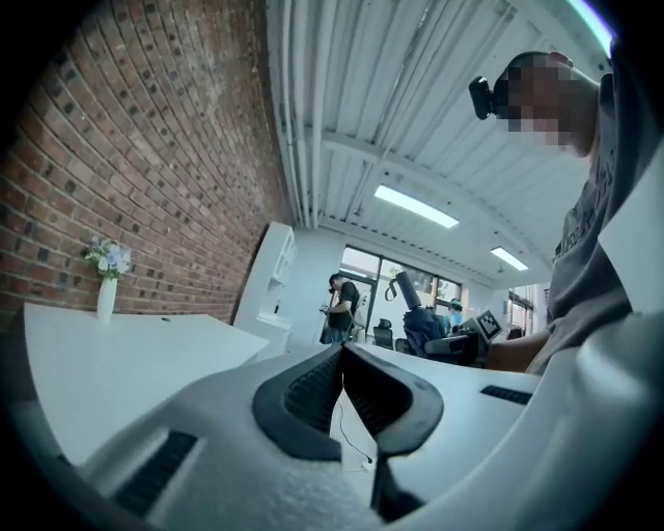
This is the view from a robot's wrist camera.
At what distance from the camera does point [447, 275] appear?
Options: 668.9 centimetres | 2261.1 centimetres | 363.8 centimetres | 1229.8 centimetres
363.8 centimetres
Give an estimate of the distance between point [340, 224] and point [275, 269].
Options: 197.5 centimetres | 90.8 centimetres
197.5 centimetres
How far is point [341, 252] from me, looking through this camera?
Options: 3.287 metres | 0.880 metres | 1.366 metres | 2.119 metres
3.287 metres
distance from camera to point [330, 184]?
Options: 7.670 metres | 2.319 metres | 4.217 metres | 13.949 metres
2.319 metres
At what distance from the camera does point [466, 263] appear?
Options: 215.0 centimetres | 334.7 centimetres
334.7 centimetres
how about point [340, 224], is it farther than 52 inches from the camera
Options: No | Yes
Yes
